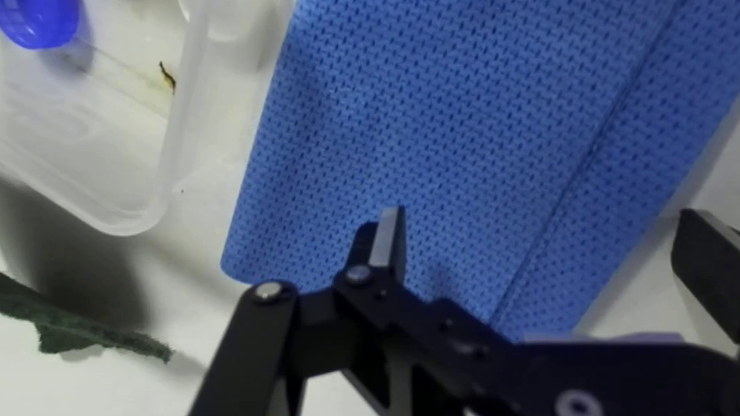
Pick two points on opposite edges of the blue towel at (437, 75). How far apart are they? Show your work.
Actual size ≈ 14.1 cm
Opposite edges: (284, 43), (711, 134)
Apparent size = sqrt((711 - 284)^2 + (134 - 43)^2) = 437 px
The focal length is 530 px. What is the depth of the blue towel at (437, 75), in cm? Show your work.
Depth = focal length * actual size / apparent size = 530 * 14.1 / 437 = 17.1 cm
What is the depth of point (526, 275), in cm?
18.8
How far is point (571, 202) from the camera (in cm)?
17.3
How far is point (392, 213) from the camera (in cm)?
15.6
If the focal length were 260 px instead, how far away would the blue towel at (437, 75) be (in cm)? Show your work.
Depth = focal length * actual size / apparent size = 260 * 14.1 / 437 = 8.4 cm
